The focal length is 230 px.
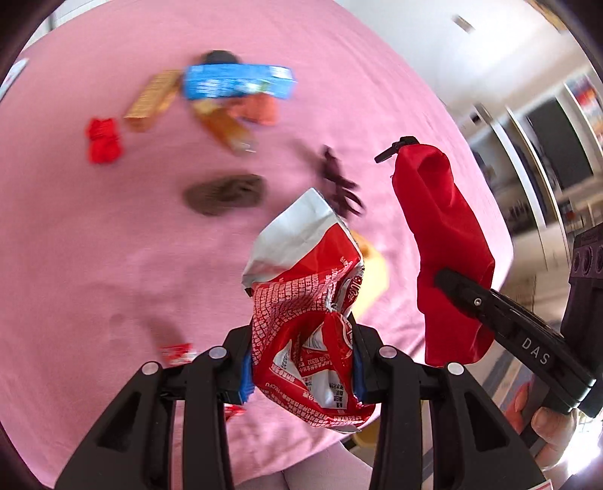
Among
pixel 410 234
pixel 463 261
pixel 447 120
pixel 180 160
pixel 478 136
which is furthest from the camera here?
pixel 478 136

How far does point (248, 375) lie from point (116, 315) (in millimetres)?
223

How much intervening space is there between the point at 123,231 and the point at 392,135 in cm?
49.2

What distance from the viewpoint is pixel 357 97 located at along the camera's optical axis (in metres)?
0.408

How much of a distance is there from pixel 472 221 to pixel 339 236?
11.6 centimetres

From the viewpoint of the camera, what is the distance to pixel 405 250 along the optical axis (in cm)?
33.9

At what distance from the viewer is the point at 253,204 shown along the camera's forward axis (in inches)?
10.55

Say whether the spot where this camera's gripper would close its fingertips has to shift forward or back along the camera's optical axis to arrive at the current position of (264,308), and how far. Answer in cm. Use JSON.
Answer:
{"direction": "back", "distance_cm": 4.9}

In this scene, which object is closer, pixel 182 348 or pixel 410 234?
pixel 182 348

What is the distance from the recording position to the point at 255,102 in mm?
271

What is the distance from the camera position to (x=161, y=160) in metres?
0.245

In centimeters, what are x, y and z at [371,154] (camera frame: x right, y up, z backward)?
(12.0, 17.0, -36.7)

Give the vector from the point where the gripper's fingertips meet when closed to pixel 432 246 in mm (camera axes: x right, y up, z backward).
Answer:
(91, 39, -14)

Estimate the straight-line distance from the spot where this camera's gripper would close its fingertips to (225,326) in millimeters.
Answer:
135

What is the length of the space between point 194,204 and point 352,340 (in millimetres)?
236

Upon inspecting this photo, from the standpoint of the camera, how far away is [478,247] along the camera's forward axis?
0.406ft

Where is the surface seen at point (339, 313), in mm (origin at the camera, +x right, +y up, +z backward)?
(14, -23, -85)

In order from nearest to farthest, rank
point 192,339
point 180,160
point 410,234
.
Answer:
point 192,339 → point 180,160 → point 410,234

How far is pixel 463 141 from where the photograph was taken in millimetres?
581

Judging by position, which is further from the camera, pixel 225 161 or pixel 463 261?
pixel 225 161

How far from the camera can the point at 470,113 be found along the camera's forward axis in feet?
3.266

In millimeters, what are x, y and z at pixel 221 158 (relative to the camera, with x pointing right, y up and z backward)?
(-106, 122, -273)

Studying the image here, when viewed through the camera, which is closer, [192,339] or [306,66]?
[192,339]

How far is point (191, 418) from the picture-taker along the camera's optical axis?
0.044 meters

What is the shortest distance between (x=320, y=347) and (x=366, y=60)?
753 mm

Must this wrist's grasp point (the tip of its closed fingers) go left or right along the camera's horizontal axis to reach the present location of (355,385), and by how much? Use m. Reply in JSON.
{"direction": "right", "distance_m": 0.019}

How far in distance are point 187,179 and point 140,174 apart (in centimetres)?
7.0
